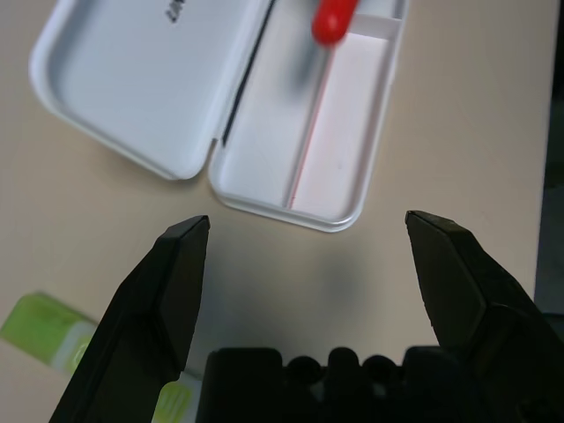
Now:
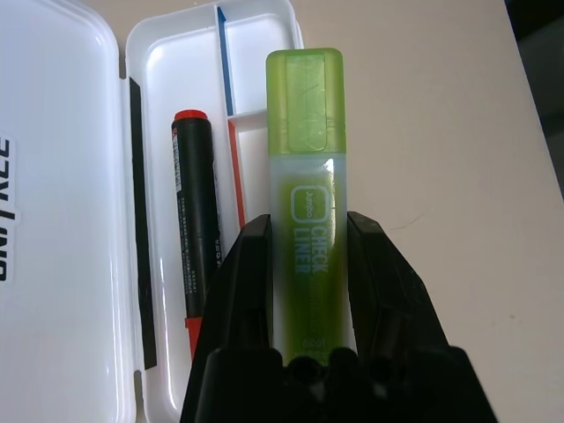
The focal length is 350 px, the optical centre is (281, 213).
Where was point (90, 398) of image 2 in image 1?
[187, 126]
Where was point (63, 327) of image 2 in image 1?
[192, 71]
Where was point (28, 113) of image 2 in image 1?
out of view
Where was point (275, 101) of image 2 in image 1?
out of view
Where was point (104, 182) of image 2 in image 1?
[244, 9]
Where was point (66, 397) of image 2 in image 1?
[178, 112]
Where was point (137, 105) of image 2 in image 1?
out of view
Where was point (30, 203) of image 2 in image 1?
out of view
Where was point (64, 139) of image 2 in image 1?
out of view
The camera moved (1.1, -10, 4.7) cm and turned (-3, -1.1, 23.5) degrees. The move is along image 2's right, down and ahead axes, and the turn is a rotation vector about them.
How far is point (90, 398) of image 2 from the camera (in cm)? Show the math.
In image 1: (187, 126)
Lens distortion: small
Without the rotation = (187, 126) rotated by (3, 1.1, -23.5) degrees = (162, 151)
Shift in y = 151 - 398 = -247 px
Pixels from centre = 151 - 213 = -62 px
Depth = (focal length * move down - pixels from centre * move ahead) / shift = (350 * (-10) - (-62) * 4.7) / (-247) = (-3500 - (-291.4)) / (-247) = -3208.6 / (-247) = 13.0 cm
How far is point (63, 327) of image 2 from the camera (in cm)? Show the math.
In image 1: (192, 71)
Lens distortion: small
Without the rotation = (192, 71) rotated by (3, 1.1, -23.5) degrees = (144, 98)
Shift in y = 98 - 327 = -229 px
Pixels from centre = 98 - 213 = -115 px
Depth = (focal length * move down - pixels from centre * move ahead) / shift = (350 * (-10) - (-115) * 4.7) / (-229) = (-3500 - (-540.5)) / (-229) = -2959.5 / (-229) = 12.9 cm
